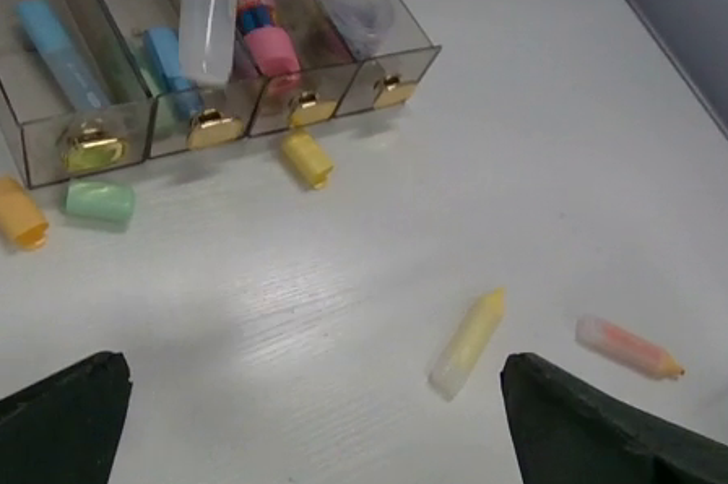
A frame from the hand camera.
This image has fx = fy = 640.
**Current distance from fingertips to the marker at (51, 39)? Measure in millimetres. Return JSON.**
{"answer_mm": 379}

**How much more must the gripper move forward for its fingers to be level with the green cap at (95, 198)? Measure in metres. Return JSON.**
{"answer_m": 0.210}

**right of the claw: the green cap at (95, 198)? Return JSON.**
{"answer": false}

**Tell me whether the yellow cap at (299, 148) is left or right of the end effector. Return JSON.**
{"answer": "left"}

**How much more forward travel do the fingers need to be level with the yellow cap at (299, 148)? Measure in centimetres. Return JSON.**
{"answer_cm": 29.7}

